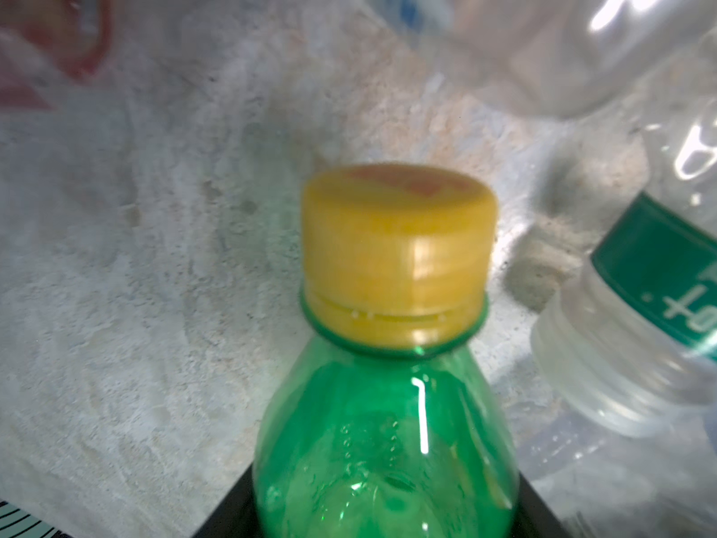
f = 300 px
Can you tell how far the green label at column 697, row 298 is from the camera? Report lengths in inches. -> roughly 2.2 in
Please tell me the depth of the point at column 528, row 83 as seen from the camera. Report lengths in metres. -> roughly 0.077 m
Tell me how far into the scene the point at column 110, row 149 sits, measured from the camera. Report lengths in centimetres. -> roughly 10.6 cm
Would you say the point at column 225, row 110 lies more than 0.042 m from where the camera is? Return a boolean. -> true
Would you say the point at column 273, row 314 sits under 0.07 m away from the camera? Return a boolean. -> false
